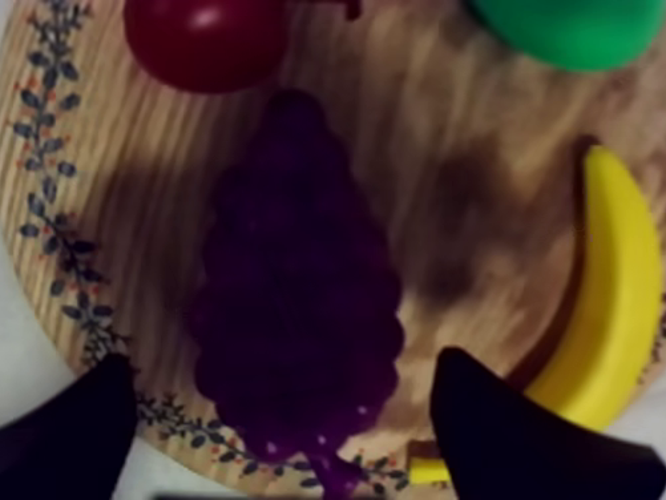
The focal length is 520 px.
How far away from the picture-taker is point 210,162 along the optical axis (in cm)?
16.2

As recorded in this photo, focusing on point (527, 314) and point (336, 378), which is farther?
point (527, 314)

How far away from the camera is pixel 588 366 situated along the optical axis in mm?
169

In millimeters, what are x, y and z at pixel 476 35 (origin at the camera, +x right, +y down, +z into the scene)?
(48, -71, 156)

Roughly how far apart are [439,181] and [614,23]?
0.080m

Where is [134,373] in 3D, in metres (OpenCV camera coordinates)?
(-0.072, 0.045, 0.176)

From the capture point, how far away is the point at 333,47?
0.154 metres

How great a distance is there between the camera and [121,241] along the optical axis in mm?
163

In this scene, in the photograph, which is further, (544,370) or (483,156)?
(544,370)

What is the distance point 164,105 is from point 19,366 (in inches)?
4.86

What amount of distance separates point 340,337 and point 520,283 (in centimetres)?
8.4

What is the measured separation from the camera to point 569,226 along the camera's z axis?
7.09 inches

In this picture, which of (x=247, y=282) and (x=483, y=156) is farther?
(x=483, y=156)

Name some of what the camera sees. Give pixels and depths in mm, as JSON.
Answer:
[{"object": "green pear", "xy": [568, 27], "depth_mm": 117}, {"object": "small red fruit", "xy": [205, 36], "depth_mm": 117}, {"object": "wooden board", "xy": [41, 173], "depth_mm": 151}, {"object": "yellow banana", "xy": [614, 293], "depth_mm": 161}]

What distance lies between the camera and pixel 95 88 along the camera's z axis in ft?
0.485

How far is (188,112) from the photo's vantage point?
0.511ft

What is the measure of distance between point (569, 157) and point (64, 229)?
0.588ft

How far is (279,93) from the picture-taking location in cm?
14.5
